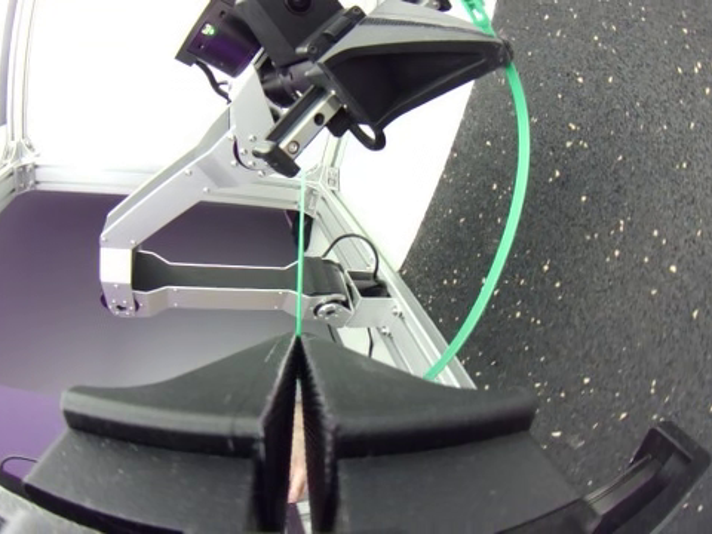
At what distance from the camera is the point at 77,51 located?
1.298 feet

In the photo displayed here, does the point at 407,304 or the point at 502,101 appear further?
the point at 407,304

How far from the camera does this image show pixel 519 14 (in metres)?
0.283

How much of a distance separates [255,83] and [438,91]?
0.451 ft

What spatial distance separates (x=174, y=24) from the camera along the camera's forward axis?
1.525 feet

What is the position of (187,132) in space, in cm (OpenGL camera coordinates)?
(-35.4, 29.0, -61.7)

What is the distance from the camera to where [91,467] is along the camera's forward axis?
2.7 cm

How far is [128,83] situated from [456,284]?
0.705 metres

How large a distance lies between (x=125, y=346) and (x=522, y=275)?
0.596m

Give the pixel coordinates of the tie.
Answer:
(519, 178)

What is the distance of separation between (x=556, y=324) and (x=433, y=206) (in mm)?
236

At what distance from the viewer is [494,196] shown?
0.356 metres

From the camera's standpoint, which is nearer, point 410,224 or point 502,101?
point 502,101

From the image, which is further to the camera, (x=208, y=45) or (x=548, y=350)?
(x=548, y=350)

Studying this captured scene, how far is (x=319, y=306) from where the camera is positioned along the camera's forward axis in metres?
0.428

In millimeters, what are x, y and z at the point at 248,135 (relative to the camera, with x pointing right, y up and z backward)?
(-78, 98, -229)

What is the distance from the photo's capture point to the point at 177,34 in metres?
0.481

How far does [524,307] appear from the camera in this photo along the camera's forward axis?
31.7 centimetres
